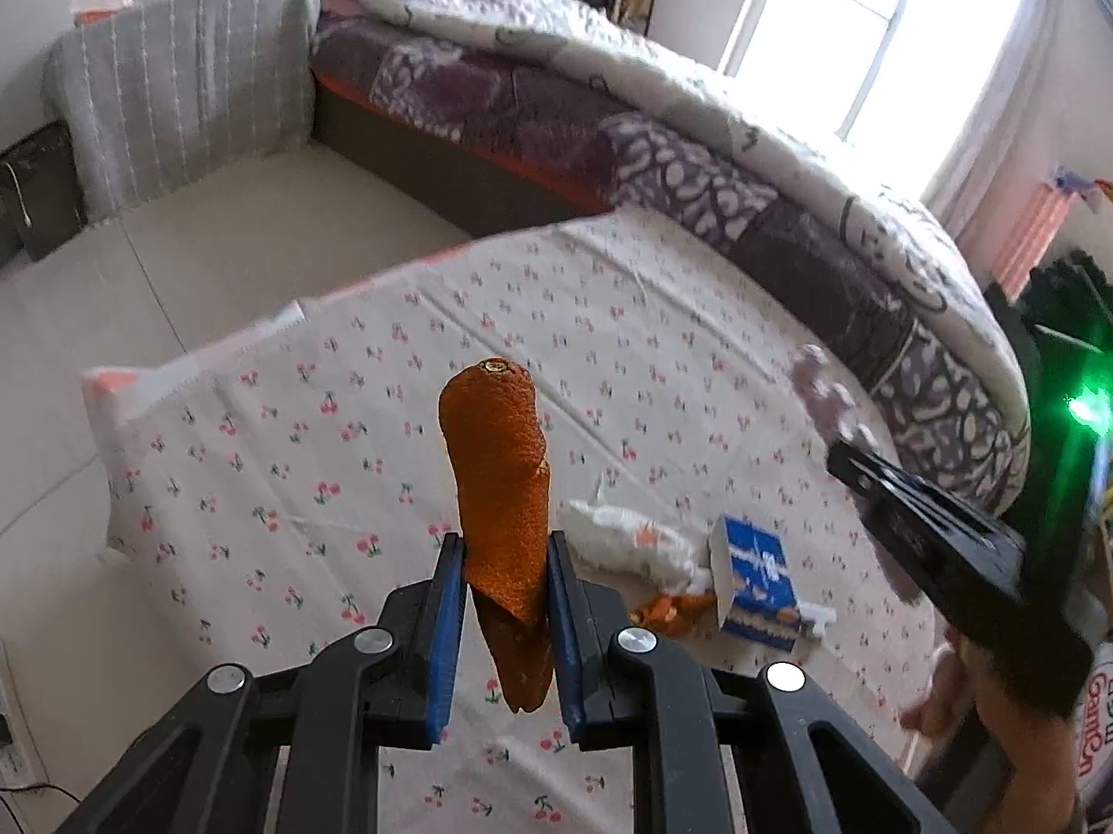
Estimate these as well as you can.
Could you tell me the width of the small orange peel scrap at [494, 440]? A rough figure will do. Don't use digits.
Twenty millimetres.
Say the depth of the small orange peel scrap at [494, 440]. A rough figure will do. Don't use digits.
One hundred seventeen millimetres.
